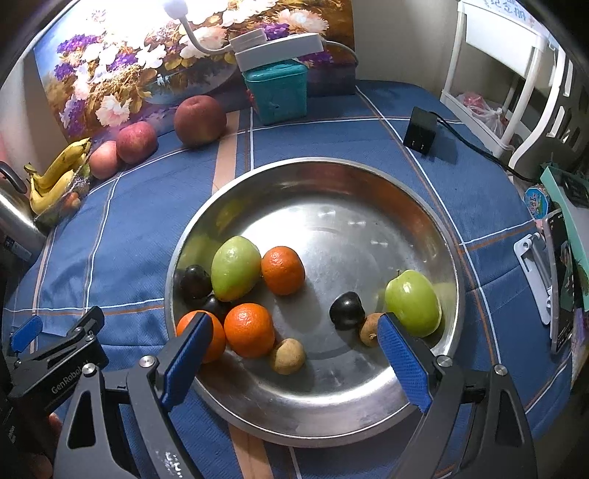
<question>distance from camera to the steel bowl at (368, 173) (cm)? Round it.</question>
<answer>~19 centimeters</answer>
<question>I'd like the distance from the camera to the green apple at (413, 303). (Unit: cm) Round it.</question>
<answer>~13 centimeters</answer>
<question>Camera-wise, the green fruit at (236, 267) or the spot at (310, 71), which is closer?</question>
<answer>the green fruit at (236, 267)</answer>
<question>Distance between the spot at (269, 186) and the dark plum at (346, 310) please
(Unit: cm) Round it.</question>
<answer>~13 centimeters</answer>
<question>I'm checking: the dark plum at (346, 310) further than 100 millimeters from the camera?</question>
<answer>yes</answer>
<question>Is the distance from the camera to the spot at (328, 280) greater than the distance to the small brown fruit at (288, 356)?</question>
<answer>yes</answer>
